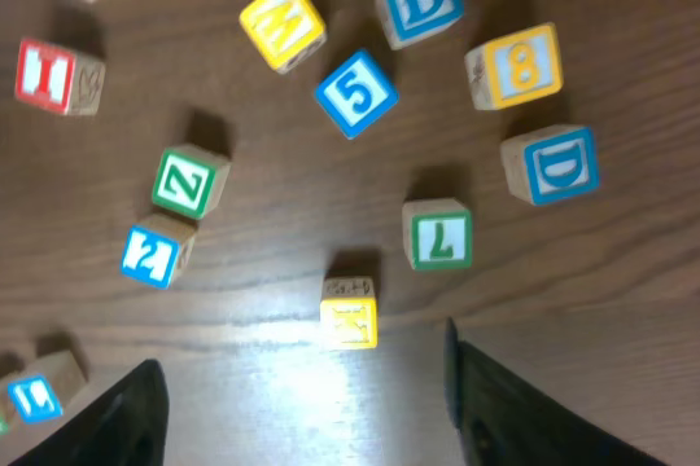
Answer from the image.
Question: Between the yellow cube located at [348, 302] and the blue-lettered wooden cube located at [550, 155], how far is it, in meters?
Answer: About 0.121 meters

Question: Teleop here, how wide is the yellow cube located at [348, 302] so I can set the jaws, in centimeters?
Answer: About 3.0 centimeters

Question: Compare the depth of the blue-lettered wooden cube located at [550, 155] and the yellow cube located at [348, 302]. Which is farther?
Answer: The yellow cube

